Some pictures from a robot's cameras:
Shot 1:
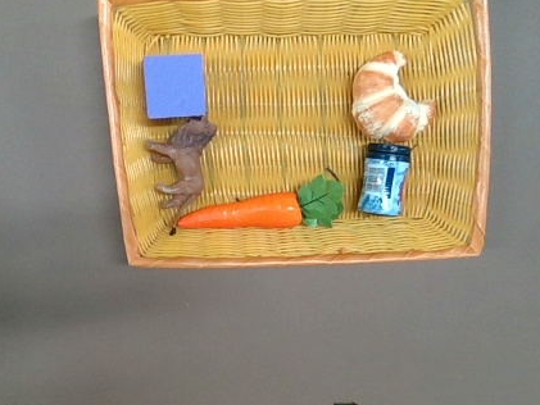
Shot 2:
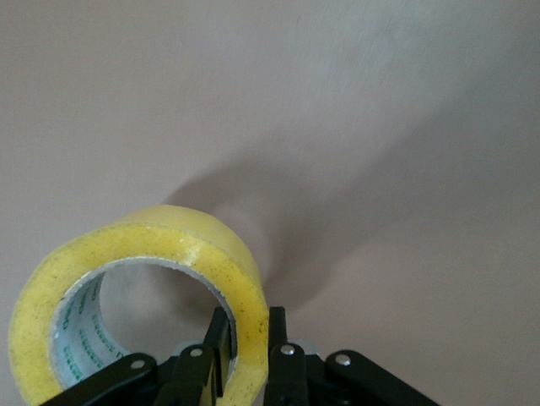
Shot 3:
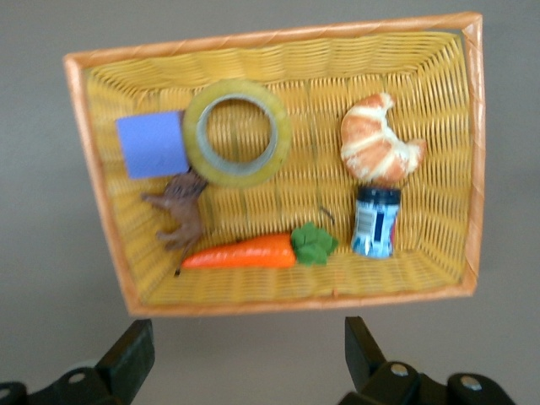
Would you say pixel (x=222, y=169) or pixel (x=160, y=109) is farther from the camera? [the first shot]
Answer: Pixel (x=222, y=169)
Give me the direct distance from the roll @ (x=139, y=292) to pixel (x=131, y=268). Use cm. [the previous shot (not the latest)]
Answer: Approx. 1.8 cm
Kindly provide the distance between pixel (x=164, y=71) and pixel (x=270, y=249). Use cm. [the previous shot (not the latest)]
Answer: Approx. 13.8 cm
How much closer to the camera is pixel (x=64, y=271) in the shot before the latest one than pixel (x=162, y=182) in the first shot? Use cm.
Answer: 43.8 cm
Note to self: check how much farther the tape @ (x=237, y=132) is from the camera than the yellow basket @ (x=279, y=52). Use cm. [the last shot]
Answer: Approx. 6.4 cm
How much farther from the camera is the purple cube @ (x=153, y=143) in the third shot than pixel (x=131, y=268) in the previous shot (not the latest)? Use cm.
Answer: 9.9 cm
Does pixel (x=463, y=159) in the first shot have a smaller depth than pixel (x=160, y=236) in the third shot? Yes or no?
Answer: No
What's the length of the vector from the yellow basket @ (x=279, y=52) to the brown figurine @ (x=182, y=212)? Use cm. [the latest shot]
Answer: Approx. 20.3 cm
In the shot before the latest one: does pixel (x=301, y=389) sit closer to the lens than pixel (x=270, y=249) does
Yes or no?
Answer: Yes
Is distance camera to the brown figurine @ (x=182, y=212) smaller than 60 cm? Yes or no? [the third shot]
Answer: Yes
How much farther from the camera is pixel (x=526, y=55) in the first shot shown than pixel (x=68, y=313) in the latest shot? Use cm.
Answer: 16.2 cm
